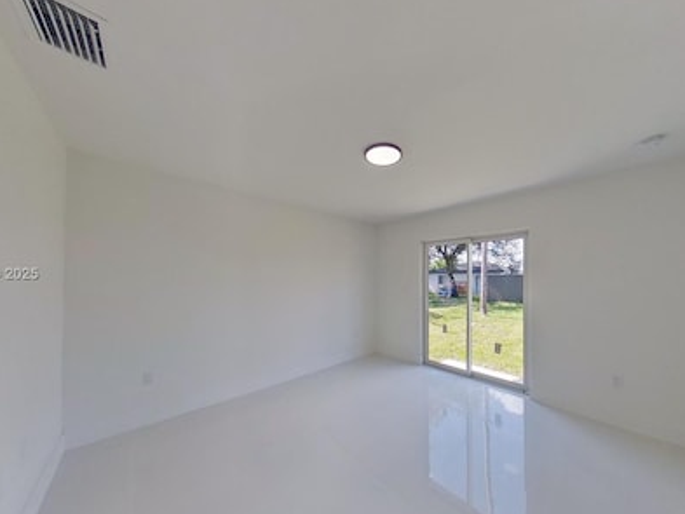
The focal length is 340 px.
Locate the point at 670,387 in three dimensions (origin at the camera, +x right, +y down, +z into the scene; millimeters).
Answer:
(2715, 1080, 2425)

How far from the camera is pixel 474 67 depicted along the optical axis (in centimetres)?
157

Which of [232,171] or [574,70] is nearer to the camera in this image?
[574,70]

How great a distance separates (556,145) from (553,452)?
231 centimetres

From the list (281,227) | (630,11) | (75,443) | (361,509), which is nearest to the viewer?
(630,11)

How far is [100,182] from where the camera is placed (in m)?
2.99

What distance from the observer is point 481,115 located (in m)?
1.98

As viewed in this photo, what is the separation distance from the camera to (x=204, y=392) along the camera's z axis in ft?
11.5

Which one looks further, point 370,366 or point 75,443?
point 370,366

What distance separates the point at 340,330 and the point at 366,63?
13.0ft

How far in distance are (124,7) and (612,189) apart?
363cm

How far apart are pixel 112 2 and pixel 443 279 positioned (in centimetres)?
429

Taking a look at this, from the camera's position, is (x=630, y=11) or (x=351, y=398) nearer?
(x=630, y=11)

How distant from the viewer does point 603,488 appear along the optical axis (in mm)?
1879

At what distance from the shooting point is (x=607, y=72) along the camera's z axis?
60.3 inches

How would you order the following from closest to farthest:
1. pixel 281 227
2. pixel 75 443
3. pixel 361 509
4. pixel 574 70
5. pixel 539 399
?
pixel 574 70, pixel 361 509, pixel 75 443, pixel 539 399, pixel 281 227

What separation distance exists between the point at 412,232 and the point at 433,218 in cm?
43

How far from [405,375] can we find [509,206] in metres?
2.51

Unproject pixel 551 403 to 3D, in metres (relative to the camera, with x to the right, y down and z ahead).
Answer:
(2.21, 1.53, 3.19)

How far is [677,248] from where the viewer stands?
2.46m

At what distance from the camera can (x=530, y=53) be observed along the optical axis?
145cm

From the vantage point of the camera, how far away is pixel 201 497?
2.03 metres

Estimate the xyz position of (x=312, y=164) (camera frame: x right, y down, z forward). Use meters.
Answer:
(-0.20, -0.76, 2.92)
